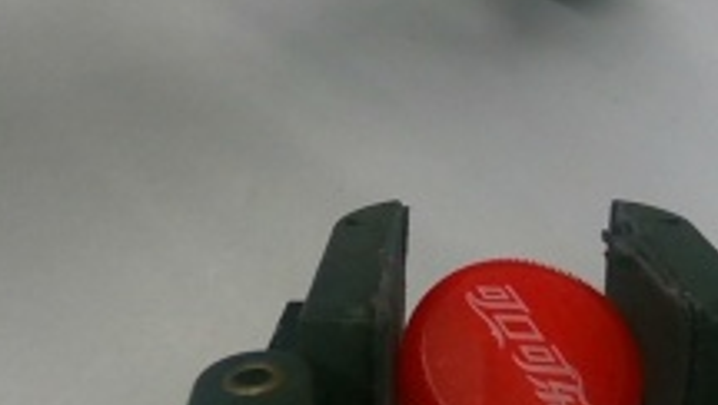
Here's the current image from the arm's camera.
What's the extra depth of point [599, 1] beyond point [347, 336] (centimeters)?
16.0 centimeters
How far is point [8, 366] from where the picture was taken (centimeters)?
20.2 centimeters
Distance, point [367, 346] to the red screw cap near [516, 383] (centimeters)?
1.8 centimeters
